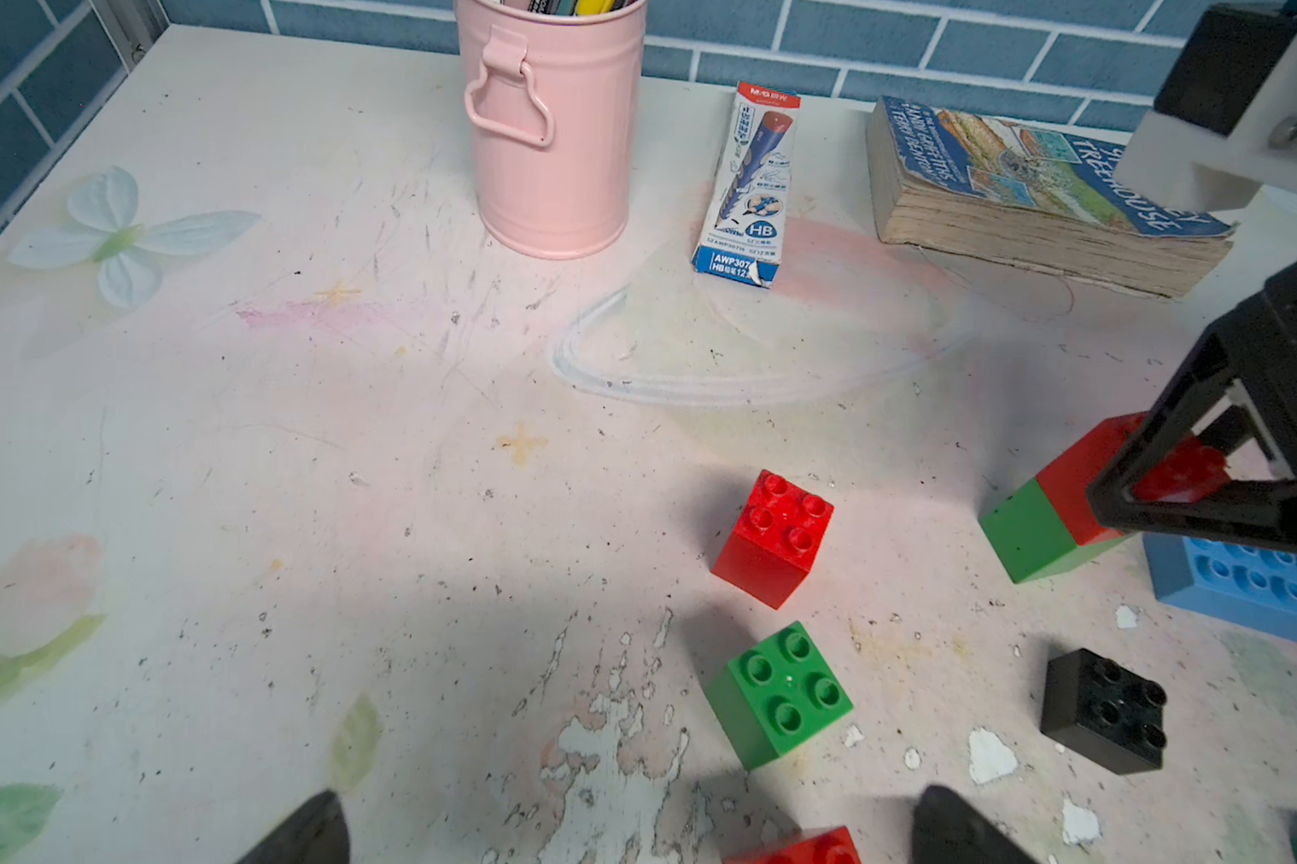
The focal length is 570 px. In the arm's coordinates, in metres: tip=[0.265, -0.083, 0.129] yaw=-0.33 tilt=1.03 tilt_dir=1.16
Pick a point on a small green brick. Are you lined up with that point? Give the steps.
Small green brick: pixel (775, 692)
Where the gripper would land, going straight down: (583, 829)
Gap right in the image ≈ 0.061 m
Gap up in the image ≈ 0.036 m
Image right, in the arm's axes = (cos(yaw), sin(yaw)) = (cos(-0.33), sin(-0.33)) = (0.946, -0.324)
Image up, in the arm's axes = (-sin(yaw), cos(yaw)) = (0.324, 0.946)
Move = gap right × image right + gap up × image up = 0.061 × (0.946, -0.324) + 0.036 × (0.324, 0.946) = (0.069, 0.014) m
Target = tip + move = (0.265, -0.083) + (0.069, 0.014) = (0.334, -0.069) m
Distance to move = √(0.069² + 0.014²) = 0.070 m
Lined up (within 0.02 m)? 0.070 ≥ 0.02, so no
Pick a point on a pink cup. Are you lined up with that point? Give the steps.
Pink cup: pixel (553, 69)
Where the gripper would land, going straight down: (583, 829)
Gap right in the image ≈ -0.030 m
Gap up in the image ≈ 0.276 m
Image right, in the arm's axes = (cos(yaw), sin(yaw)) = (cos(-0.33), sin(-0.33)) = (0.946, -0.324)
Image up, in the arm's axes = (-sin(yaw), cos(yaw)) = (0.324, 0.946)
Move = gap right × image right + gap up × image up = -0.030 × (0.946, -0.324) + 0.276 × (0.324, 0.946) = (0.061, 0.271) m
Target = tip + move = (0.265, -0.083) + (0.061, 0.271) = (0.326, 0.188) m
Distance to move = √(0.061² + 0.271²) = 0.278 m
Lined up (within 0.02 m)? 0.278 ≥ 0.02, so no
